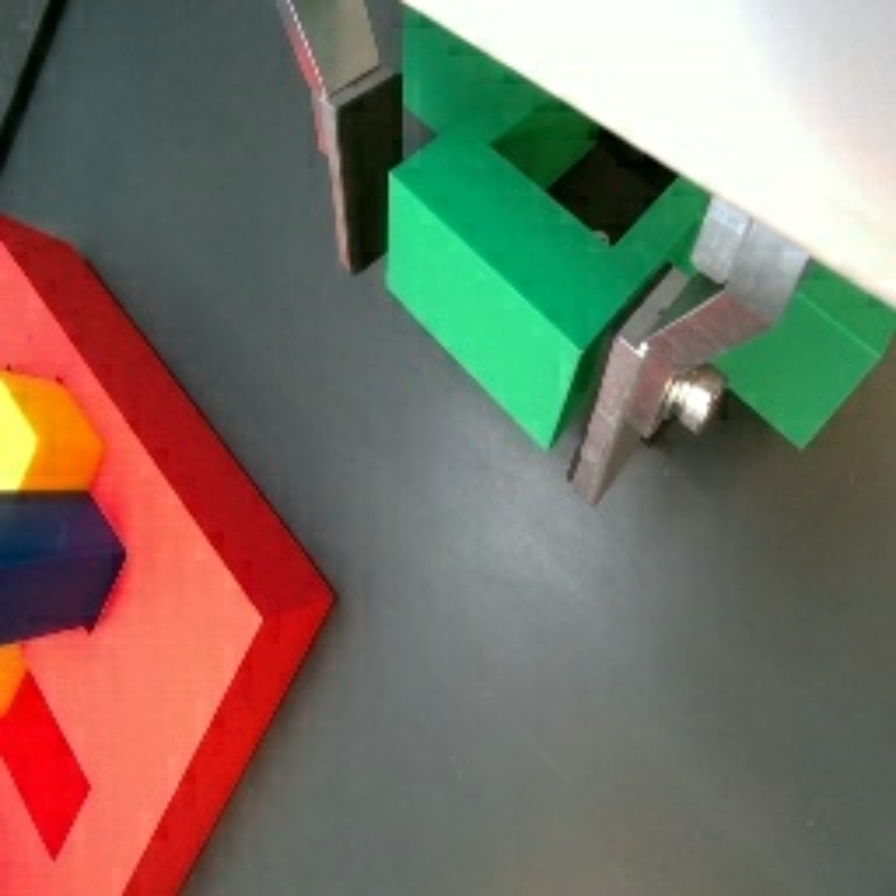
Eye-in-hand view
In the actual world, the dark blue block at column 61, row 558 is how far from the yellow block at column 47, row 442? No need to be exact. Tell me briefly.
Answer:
Best guess: 0.04 meters.
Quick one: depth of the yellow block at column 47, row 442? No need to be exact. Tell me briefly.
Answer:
0.21 meters from the camera.
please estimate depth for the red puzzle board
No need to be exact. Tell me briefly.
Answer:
Roughly 0.21 meters.
